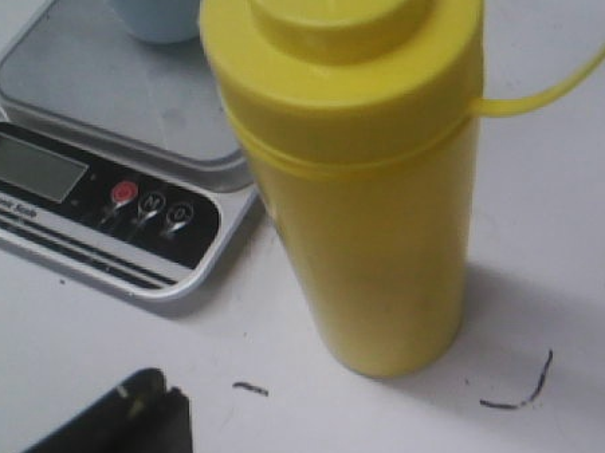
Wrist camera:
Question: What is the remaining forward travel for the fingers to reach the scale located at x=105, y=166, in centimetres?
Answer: 19.0cm.

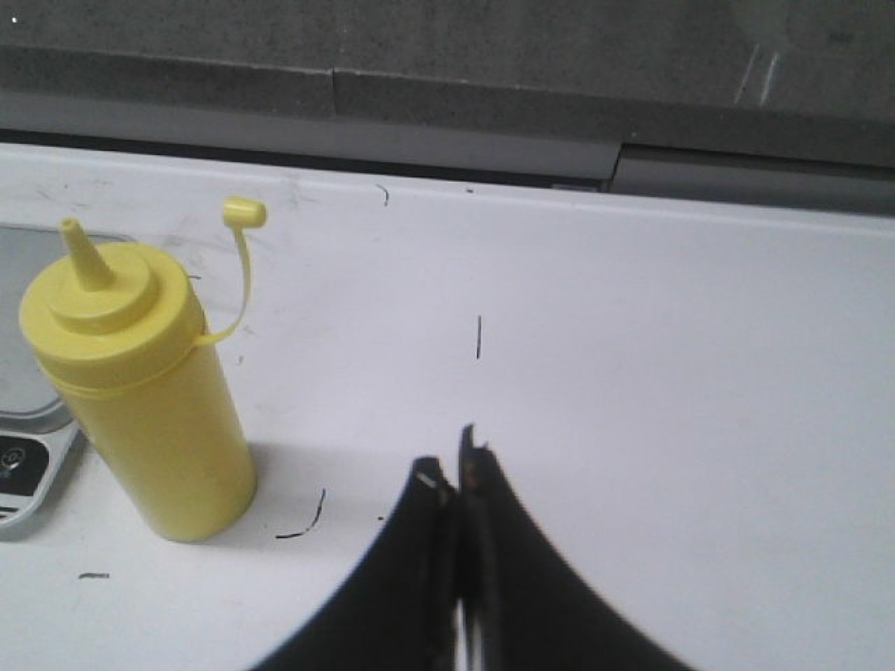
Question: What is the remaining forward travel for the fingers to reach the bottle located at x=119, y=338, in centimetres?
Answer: 12.8cm.

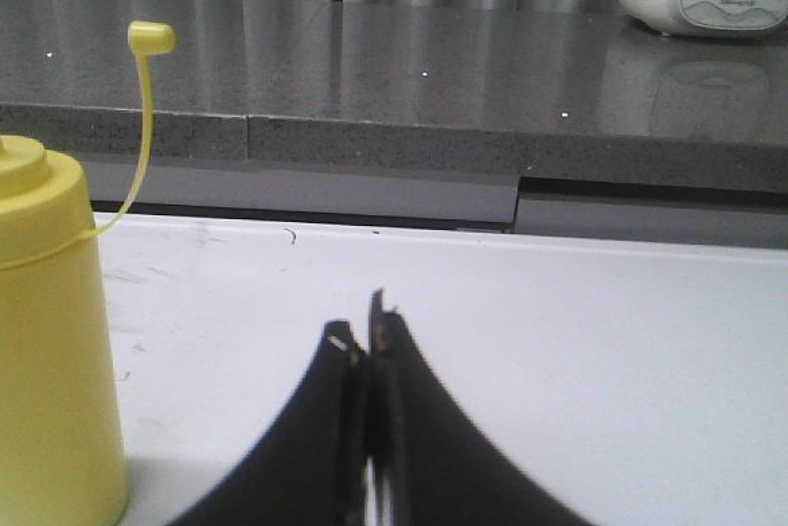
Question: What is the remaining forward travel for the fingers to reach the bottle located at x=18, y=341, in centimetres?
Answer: 9.9cm.

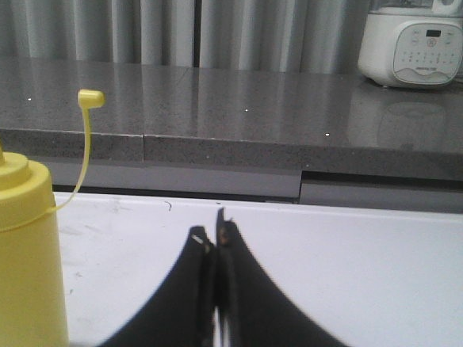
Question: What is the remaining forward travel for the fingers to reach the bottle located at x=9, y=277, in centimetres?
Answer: 9.5cm.

